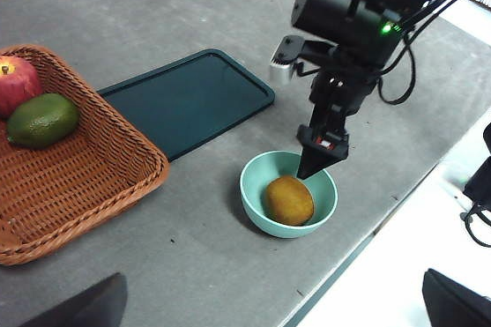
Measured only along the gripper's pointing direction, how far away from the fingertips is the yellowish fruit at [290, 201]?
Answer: Roughly 0.339 m ahead of the tips.
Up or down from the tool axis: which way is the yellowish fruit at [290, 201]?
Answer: The gripper should go down.
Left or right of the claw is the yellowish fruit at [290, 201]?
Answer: I'm going with right.
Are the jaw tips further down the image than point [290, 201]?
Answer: Yes.
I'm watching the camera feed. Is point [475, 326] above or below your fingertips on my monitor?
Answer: Point [475, 326] appears below the fingertips in the picture.
